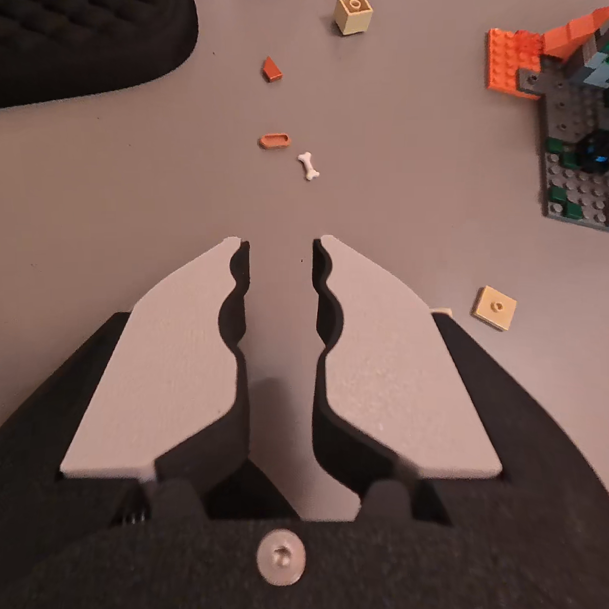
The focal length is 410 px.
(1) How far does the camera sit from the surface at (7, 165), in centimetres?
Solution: The surface at (7, 165) sits 17.8 centimetres from the camera.
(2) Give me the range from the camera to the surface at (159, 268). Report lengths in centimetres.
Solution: In this image, the depth of the surface at (159, 268) is roughly 17.9 centimetres.
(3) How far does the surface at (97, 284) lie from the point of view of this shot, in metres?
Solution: The estimated depth of the surface at (97, 284) from the camera is 0.172 metres.
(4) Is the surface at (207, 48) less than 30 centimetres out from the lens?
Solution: yes
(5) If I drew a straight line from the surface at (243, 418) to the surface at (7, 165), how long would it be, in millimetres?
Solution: The straight-line distance between the surface at (243, 418) and the surface at (7, 165) is 185 millimetres.
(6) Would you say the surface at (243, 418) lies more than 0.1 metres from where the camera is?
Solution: no
